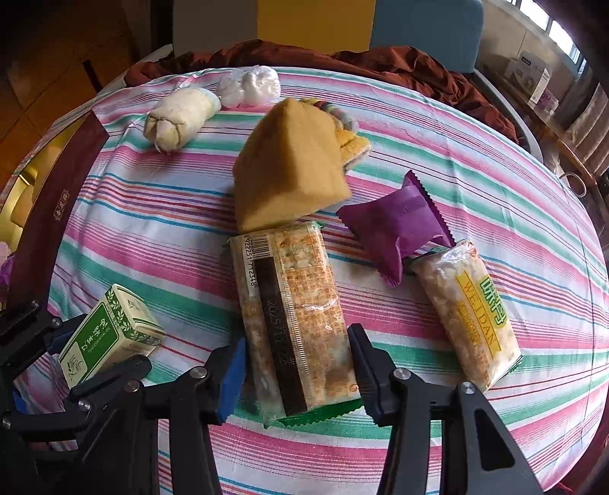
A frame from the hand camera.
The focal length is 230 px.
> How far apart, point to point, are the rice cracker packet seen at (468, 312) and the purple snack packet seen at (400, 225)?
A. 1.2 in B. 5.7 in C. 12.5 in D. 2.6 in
D.
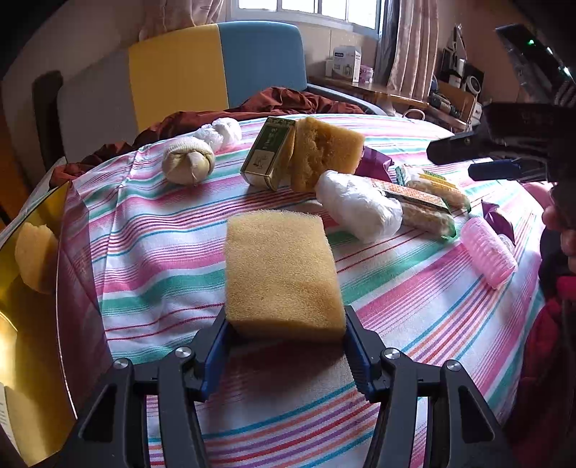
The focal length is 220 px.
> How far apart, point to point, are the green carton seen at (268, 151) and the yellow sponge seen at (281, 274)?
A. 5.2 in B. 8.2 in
A.
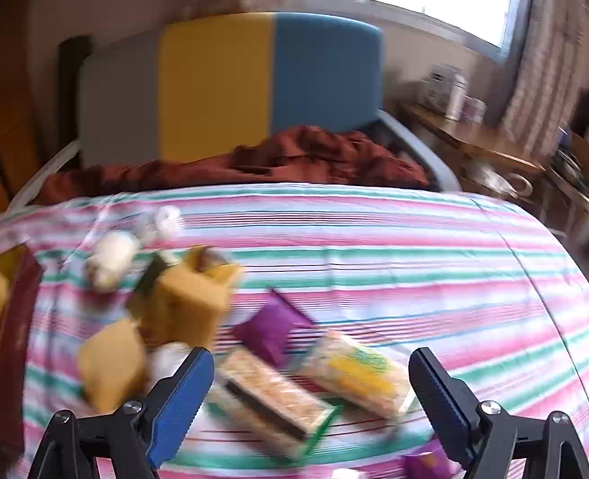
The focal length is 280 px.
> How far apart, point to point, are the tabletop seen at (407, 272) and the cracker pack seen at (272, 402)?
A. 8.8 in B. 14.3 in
A.
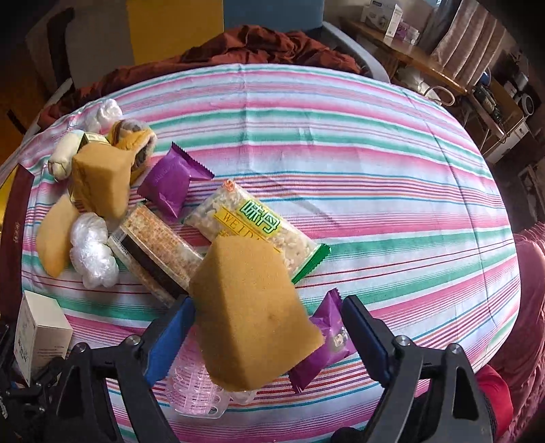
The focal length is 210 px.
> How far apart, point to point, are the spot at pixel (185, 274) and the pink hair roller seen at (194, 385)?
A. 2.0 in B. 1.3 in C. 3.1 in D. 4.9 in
C.
